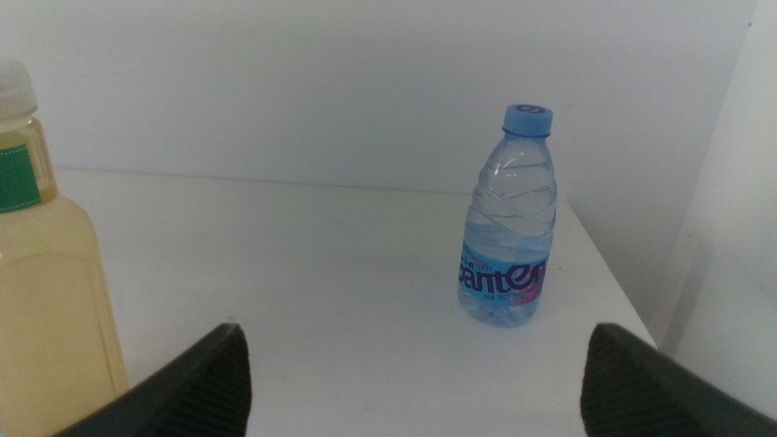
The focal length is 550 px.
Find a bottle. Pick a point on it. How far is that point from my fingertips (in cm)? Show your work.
Where the fingertips would meet: pixel (419, 363), depth ~ 11.9 cm
Bottle: pixel (511, 214), depth ~ 37.1 cm
Ahead = object depth - fingertip depth = 37.1 - 11.9 = 25.2 cm
Right of the fingertips ~ 7.6 cm
Down from the fingertips ~ -3.3 cm
Total distance = sqrt(ahead**2 + right**2 + down**2) = sqrt(25.2**2 + 7.6**2 + (-3.3)**2) = 26.5 cm
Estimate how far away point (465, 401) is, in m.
0.35
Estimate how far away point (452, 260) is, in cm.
50.3
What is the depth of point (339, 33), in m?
0.56
